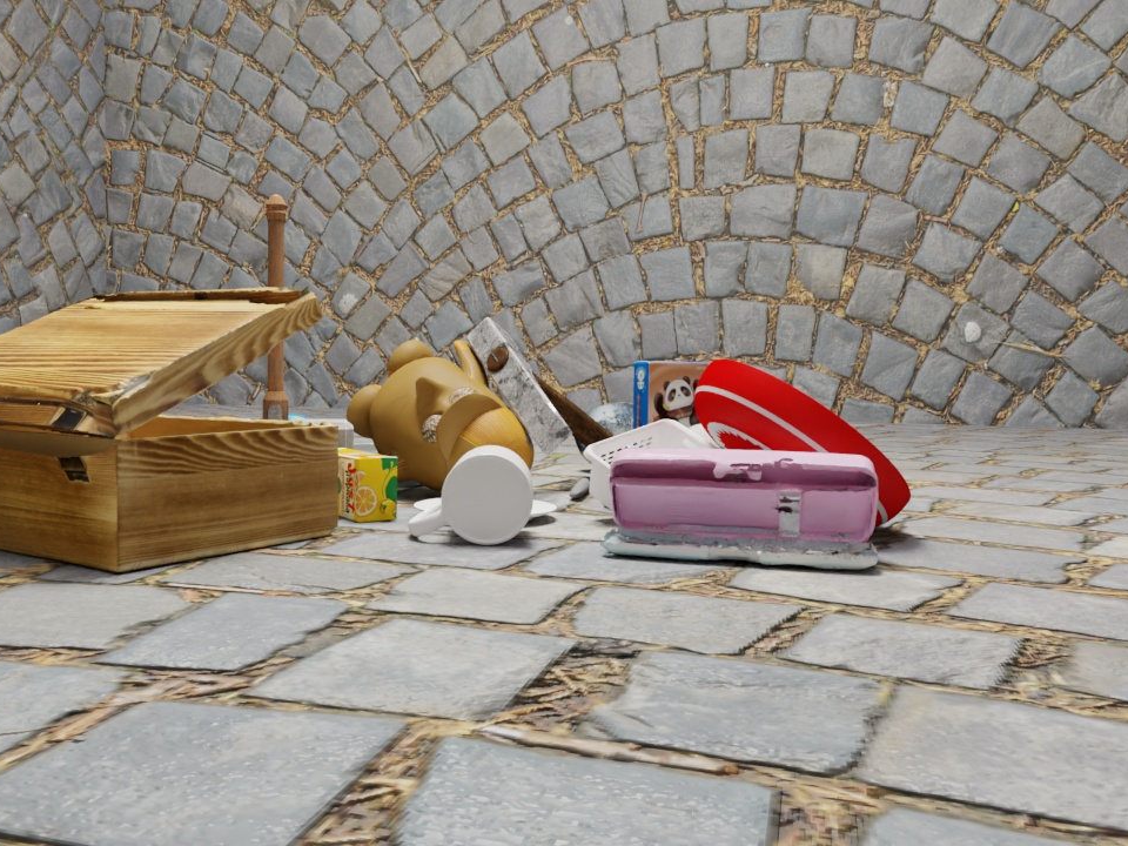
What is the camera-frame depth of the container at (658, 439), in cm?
101.5
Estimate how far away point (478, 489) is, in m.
0.869
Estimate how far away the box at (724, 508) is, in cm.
82.1
